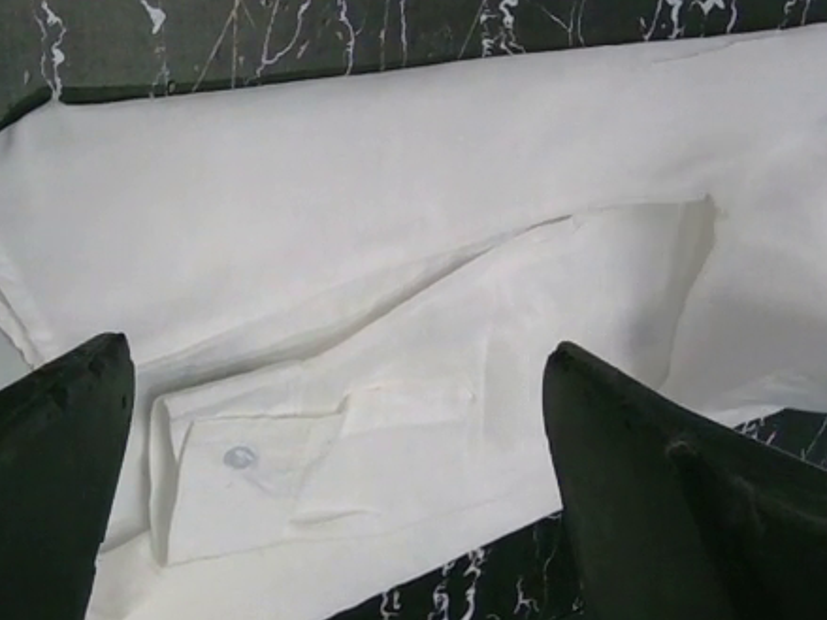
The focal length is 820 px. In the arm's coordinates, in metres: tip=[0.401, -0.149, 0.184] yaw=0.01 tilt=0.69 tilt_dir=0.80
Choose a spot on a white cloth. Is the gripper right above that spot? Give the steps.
White cloth: pixel (341, 242)
Where the gripper would land: (103, 141)
Gap right in the image ≈ 0.086 m
Gap up in the image ≈ -0.052 m
Image right, in the arm's axes = (cos(yaw), sin(yaw)) = (cos(0.01), sin(0.01)) = (1.000, 0.010)
Image up, in the arm's axes = (-sin(yaw), cos(yaw)) = (-0.010, 1.000)
Move = gap right · image right + gap up · image up = 0.086 · (1.000, 0.010) + (-0.052) · (-0.010, 1.000) = (0.087, -0.051) m
Target = tip + move = (0.401, -0.149) + (0.087, -0.051) = (0.488, -0.200) m
Length of the move = √(0.087² + (-0.051)²) = 0.101 m
Lined up (within 0.02 m)? 0.101 ≥ 0.02, so no
